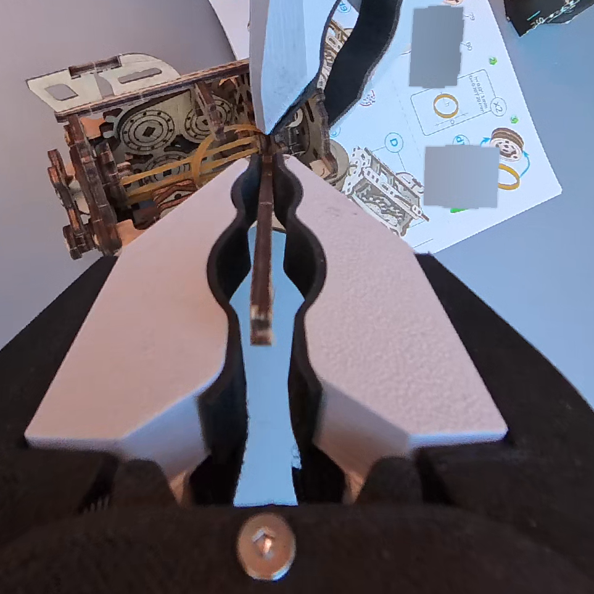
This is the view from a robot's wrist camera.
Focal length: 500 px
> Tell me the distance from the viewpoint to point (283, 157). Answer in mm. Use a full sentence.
The distance from the camera to point (283, 157) is 124 mm.
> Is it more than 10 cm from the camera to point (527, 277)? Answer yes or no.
yes
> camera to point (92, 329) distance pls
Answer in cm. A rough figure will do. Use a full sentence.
Measured from the camera, point (92, 329) is 8 cm away.
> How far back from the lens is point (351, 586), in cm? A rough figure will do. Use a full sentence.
Point (351, 586) lies at roughly 5 cm from the camera.
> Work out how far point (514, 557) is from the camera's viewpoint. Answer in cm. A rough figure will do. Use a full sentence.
The estimated depth of point (514, 557) from the camera is 6 cm.
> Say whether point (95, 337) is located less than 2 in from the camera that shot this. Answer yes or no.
no
